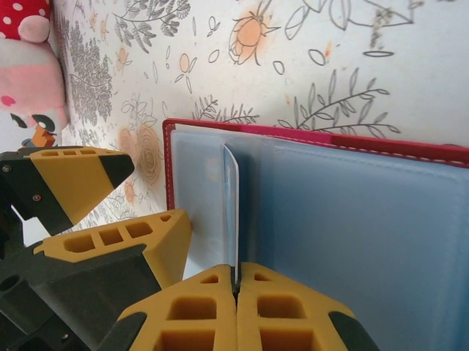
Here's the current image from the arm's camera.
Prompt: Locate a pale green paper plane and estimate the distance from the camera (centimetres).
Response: pale green paper plane not visible

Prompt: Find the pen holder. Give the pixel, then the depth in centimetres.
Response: can't see any pen holder

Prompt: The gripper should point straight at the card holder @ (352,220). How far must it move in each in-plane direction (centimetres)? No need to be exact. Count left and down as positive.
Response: -3, -2

